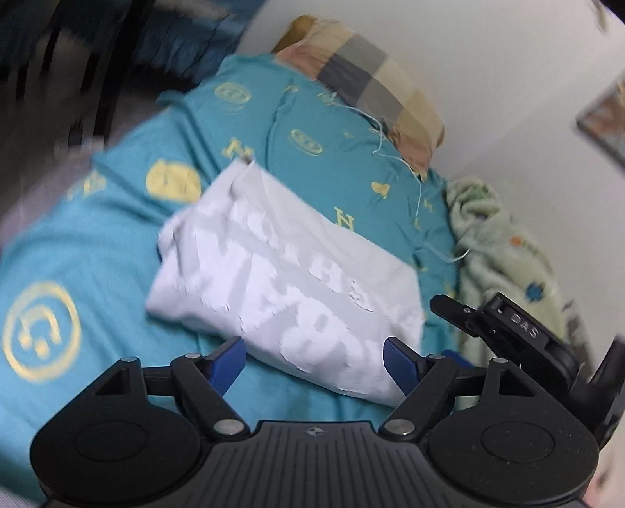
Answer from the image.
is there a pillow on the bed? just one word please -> yes
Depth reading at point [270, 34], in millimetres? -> 969 mm.
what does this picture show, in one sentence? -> a gripper's view of a bed with some folded fabric lying on top of it.
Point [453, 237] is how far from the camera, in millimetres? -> 845 mm.
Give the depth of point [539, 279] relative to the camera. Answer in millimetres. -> 524 mm.
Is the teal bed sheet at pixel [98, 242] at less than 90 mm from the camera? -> No.
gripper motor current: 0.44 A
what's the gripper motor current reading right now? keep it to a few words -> 0.44 A
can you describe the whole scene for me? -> a folded light-colored cloth with white lettering lies on a bed covered by a teal sheet with yellow designs. a checked pillow sits at the far end with a white cable near it, and a pale green patterned blanket is bunched up on the right. the black gripper shows along the bottom, and there's a white wall behind the bed.
